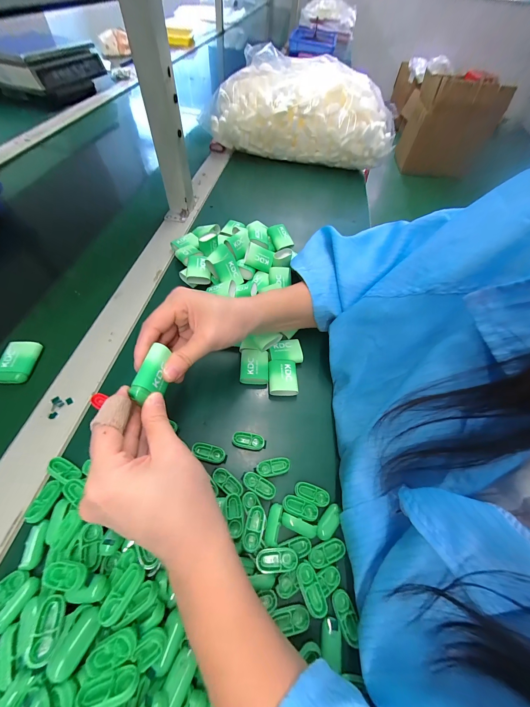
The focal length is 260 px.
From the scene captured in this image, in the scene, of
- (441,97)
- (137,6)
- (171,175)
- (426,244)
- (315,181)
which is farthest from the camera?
(441,97)

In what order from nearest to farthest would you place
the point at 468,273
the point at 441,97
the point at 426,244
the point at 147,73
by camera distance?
the point at 468,273
the point at 426,244
the point at 147,73
the point at 441,97

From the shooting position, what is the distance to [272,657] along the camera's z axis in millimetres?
144

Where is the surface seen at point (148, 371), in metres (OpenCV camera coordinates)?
(-0.096, 0.014, 0.211)

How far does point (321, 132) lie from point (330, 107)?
0.051 meters

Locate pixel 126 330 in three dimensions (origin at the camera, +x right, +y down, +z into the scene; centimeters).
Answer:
(-18.6, -3.0, 34.3)

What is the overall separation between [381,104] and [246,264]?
554 millimetres

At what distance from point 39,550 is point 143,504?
0.470 feet

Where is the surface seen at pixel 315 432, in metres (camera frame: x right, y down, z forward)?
(0.058, 0.090, 0.293)

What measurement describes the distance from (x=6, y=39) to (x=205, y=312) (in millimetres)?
1003

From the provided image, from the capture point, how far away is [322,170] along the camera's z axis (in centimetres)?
66.4

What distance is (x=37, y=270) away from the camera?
2.115 feet

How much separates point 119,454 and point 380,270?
295 millimetres

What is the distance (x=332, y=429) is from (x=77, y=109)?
109.7 centimetres

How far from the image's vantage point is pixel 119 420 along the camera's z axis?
179mm

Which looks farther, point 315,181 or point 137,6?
point 315,181

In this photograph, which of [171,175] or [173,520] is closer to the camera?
[173,520]

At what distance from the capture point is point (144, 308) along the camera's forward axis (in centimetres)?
37.0

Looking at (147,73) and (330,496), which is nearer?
(330,496)

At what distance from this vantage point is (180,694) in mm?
162

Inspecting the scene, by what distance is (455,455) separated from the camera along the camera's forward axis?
189 mm

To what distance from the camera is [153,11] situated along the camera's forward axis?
29.8 centimetres

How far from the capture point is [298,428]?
0.295m
